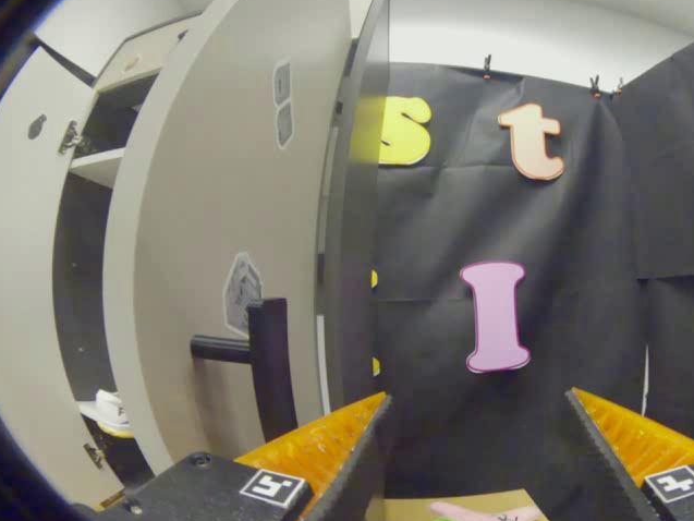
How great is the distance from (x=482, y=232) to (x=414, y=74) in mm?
605

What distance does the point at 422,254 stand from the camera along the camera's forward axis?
812 mm

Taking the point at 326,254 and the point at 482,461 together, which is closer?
the point at 326,254

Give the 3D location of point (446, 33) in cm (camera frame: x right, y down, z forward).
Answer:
(25.7, -90.0, 94.6)

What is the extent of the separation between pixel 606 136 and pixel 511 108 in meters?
0.312

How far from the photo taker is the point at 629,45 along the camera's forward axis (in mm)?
788

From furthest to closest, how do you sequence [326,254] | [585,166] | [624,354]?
1. [585,166]
2. [624,354]
3. [326,254]

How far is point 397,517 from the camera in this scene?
614 millimetres

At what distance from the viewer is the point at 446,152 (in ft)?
2.817

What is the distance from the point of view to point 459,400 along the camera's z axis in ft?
2.489

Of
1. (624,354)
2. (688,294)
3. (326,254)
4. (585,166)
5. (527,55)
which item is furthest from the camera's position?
(527,55)

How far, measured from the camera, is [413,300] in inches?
31.49

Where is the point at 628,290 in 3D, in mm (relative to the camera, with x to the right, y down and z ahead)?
(720, 93, 693)

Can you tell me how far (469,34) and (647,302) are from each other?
3.777 feet

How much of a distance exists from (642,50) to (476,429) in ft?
5.502

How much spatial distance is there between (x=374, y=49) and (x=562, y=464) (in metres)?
1.169

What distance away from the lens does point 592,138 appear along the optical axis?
0.777 meters

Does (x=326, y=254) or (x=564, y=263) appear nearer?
(x=326, y=254)

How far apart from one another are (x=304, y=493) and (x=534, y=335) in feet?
2.724

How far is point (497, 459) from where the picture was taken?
2.386 ft

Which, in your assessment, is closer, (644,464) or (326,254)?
(644,464)

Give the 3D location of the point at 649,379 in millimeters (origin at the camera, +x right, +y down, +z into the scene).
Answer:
(785, 389, 631)

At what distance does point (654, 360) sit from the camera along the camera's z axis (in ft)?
2.043
